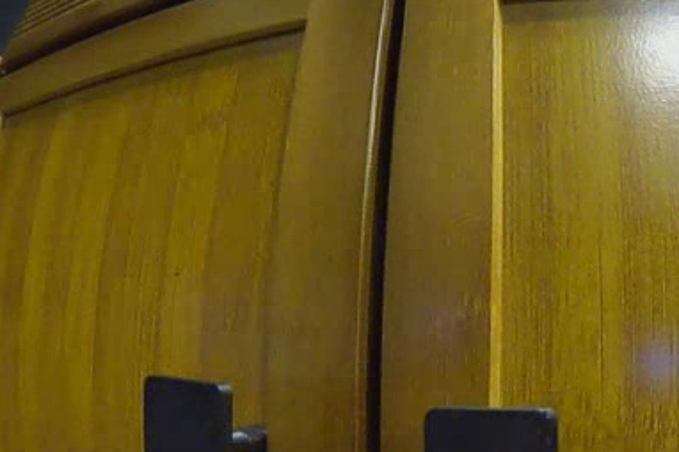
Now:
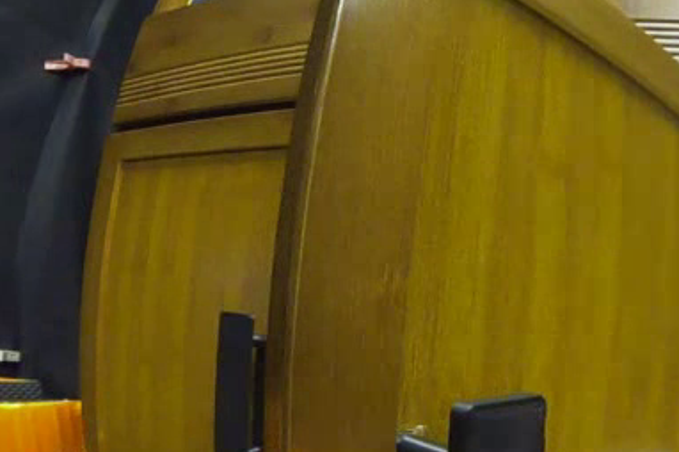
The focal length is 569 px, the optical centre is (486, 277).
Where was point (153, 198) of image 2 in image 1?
[42, 165]
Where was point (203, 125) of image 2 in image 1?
[137, 26]
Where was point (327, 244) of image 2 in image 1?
moved
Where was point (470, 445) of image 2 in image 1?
on the gripper
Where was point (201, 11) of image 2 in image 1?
out of view
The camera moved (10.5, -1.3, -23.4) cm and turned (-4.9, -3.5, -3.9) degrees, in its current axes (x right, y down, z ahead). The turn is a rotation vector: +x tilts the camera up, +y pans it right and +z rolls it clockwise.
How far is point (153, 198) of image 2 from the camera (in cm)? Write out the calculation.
Same point in image 1: (42, 165)
Lens distortion: too large to triangulate
Estimated depth ~ 44.9 cm
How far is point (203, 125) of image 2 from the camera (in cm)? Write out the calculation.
Same point in image 1: (137, 26)
Lens distortion: too large to triangulate
Estimated depth ~ 44.0 cm
